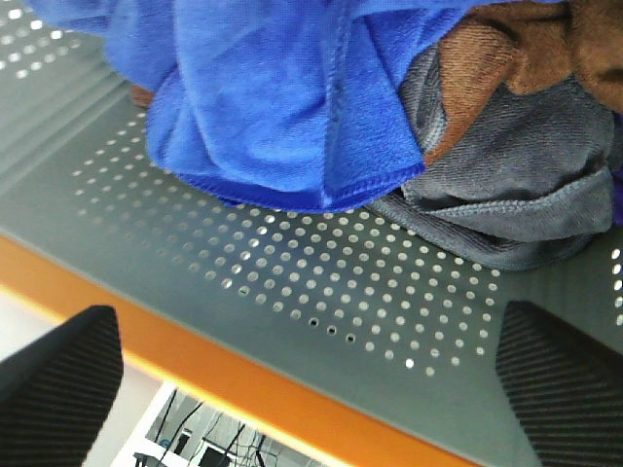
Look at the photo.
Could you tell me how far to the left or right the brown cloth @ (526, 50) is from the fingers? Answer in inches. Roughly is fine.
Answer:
The lateral shift required before the jaws line up with the brown cloth @ (526, 50) is 4 inches right.
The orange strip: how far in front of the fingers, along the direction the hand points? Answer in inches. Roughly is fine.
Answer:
Only counting the approach direction, the orange strip is forward of the fingertip plane by 3 inches.
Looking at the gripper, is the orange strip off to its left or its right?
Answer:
The side of the gripper that the orange strip is on is the left.
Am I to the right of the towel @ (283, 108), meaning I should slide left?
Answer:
yes
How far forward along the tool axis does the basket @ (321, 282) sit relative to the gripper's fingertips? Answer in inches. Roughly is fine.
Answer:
Measured along the approach axis, the fingertips are short of the basket by 5 inches.
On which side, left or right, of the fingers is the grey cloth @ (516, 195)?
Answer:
The side of the gripper that the grey cloth @ (516, 195) is on is the right.
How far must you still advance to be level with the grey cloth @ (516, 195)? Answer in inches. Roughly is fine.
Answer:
Counting only the direction the gripper points, the grey cloth @ (516, 195) is ahead of the jaw tips by 5 inches.
